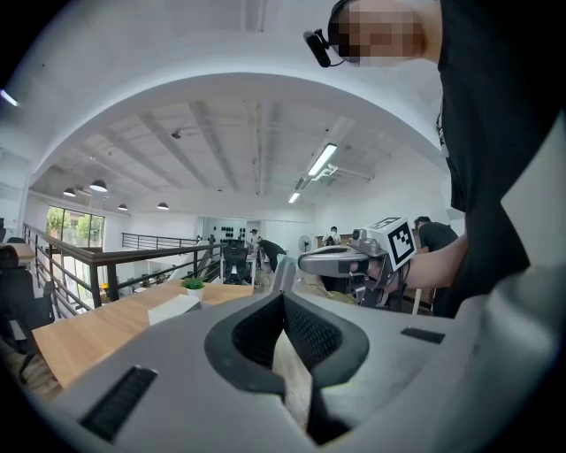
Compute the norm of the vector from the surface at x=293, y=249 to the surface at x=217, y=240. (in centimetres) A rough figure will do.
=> Straight line: 368 cm.
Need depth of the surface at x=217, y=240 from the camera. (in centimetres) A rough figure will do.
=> I'd estimate 595 cm.
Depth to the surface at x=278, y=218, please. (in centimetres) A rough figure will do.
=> 647 cm from the camera.
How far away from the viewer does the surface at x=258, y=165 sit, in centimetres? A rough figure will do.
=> Close to 391 cm.
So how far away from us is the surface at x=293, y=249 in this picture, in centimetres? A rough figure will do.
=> Roughly 648 cm.
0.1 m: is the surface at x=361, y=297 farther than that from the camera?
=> Yes.
